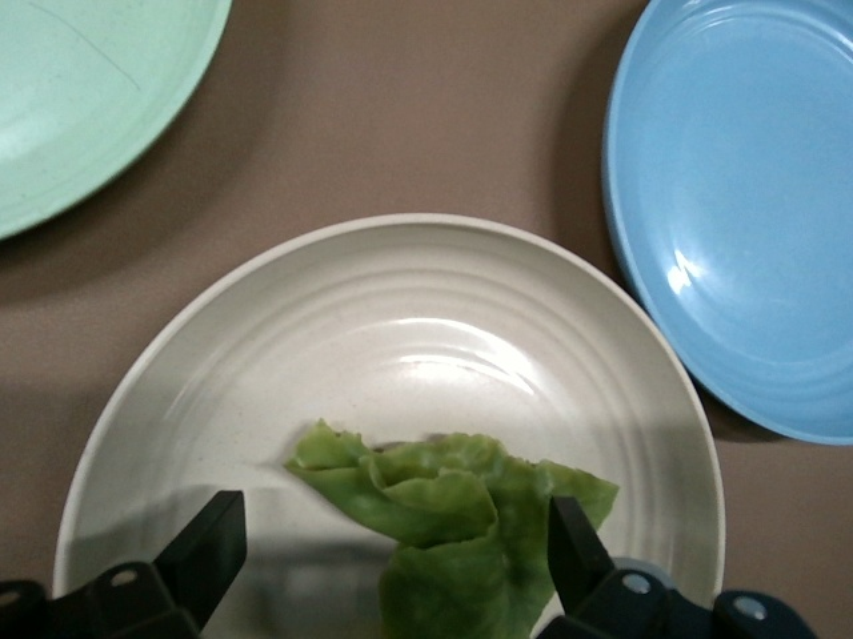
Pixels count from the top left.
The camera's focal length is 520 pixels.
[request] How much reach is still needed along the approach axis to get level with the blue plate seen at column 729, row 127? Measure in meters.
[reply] 0.059
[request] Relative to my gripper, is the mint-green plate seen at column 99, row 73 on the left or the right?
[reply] left
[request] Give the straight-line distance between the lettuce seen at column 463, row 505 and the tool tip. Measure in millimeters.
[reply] 36
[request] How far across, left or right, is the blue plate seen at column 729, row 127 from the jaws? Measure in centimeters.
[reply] 13.3 to the right
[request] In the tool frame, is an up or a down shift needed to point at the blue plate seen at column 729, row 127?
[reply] up
